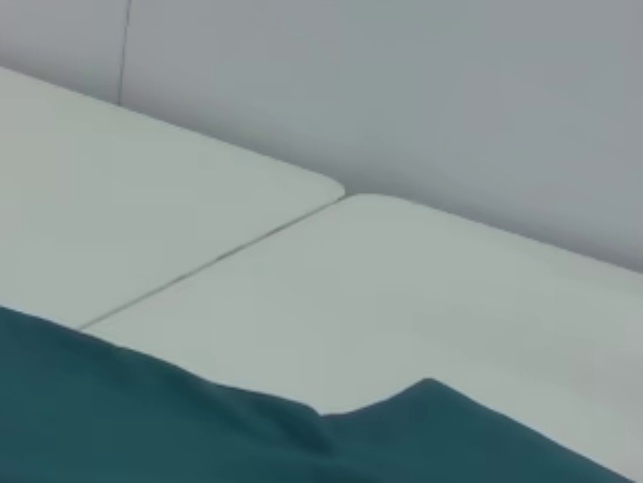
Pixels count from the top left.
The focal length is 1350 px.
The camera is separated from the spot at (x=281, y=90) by 89.8 cm.
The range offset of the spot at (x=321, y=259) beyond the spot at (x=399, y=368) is 11.3 cm.
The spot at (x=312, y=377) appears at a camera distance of 60.1 cm.
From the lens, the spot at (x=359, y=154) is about 88.5 cm away.
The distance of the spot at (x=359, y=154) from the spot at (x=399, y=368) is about 28.4 cm.
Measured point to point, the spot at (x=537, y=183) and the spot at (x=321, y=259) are 17.0 cm apart.
